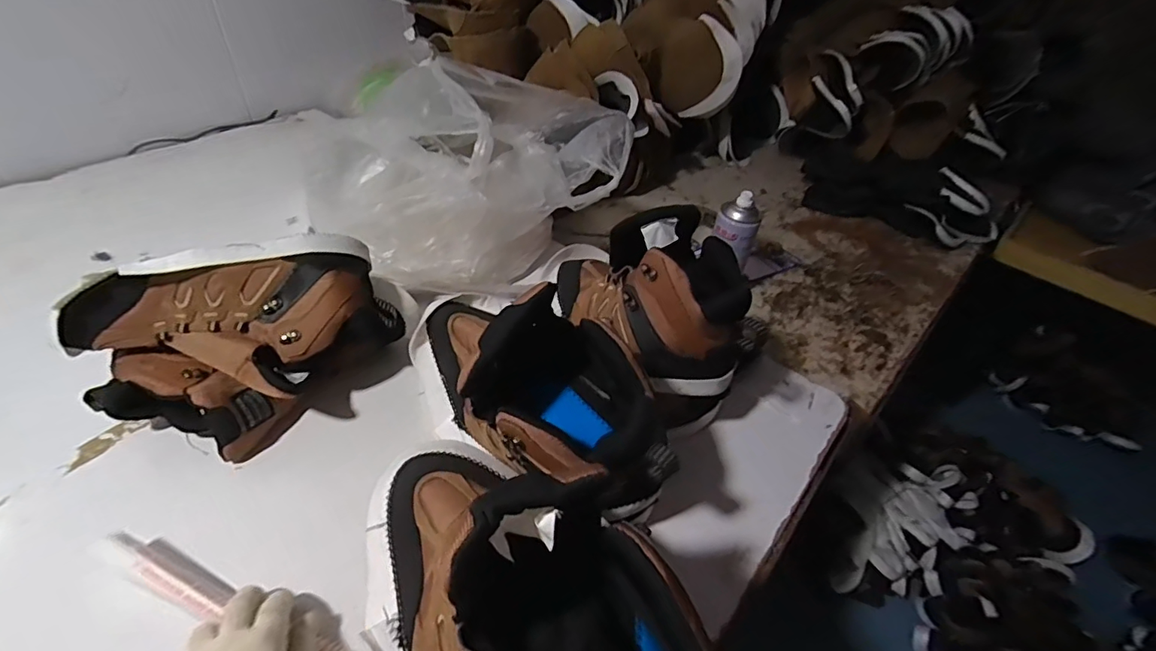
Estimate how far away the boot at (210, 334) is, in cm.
52.1
